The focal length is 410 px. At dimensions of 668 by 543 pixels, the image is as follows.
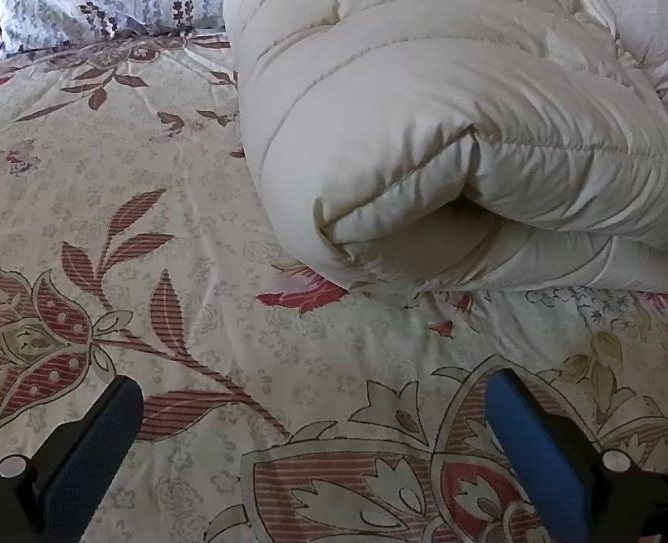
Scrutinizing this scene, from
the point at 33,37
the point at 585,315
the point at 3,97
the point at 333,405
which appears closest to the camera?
the point at 333,405

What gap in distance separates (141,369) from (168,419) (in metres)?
0.020

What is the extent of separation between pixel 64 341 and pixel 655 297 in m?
0.266

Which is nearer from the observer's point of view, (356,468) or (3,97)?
(356,468)

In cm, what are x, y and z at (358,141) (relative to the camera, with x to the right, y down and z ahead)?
(0.6, -2.9, 8.8)

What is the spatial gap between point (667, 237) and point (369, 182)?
4.84 inches

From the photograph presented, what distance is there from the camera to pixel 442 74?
0.288 ft

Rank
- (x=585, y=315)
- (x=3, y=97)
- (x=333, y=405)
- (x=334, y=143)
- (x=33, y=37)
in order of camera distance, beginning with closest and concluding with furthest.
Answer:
(x=334, y=143) < (x=333, y=405) < (x=585, y=315) < (x=3, y=97) < (x=33, y=37)

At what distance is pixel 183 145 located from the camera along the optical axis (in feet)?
0.653

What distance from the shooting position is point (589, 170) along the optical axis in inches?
3.70

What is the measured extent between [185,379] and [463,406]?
0.292ft

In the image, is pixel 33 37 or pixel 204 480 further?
pixel 33 37

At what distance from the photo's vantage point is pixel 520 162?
90 mm

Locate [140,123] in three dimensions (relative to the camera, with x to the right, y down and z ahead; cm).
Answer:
(-11.4, -8.7, 21.1)

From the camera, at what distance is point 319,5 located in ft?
0.406

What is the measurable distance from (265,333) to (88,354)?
0.062 m

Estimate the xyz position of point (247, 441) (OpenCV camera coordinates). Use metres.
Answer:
(-0.024, 0.049, 0.110)

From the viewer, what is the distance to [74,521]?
6.0 cm

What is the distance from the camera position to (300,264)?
15.5 centimetres

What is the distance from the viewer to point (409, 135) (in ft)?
0.276

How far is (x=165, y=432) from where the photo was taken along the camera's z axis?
0.107 meters

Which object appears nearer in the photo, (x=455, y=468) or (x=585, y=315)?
(x=455, y=468)

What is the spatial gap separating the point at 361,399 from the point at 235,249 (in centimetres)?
7.5
